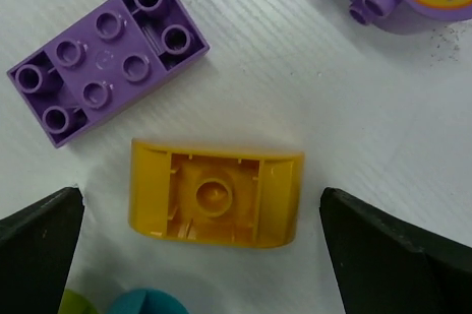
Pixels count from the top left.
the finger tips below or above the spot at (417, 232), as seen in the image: above
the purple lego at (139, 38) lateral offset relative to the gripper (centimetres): left: 2
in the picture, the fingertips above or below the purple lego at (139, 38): below
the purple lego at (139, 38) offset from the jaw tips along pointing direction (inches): 1
